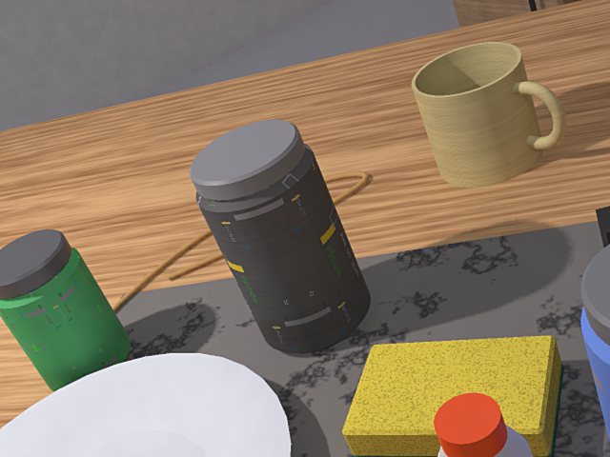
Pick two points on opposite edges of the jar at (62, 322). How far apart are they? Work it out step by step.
Actual size ≈ 11.4 cm
Endpoints: (14, 241), (92, 373)
Size in pixels = √((92 − 14)² + (373 − 241)²) = 153 px
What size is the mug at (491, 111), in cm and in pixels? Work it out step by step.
Actual size ≈ 12.0 cm
Endpoints: (469, 44), (514, 177)
Size in pixels = √((514 − 469)² + (177 − 44)²) = 140 px
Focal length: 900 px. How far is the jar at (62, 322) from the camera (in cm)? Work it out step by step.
Distance from the camera = focal length × actual size ÷ size in pixels = 900 × 11.4 ÷ 153 = 67.1 cm
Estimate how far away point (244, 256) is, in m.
0.58
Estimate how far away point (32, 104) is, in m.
3.62
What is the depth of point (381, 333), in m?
0.61
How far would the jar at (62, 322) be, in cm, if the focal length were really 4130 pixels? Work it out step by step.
Distance from the camera = focal length × actual size ÷ size in pixels = 4130 × 11.4 ÷ 153 = 307.7 cm
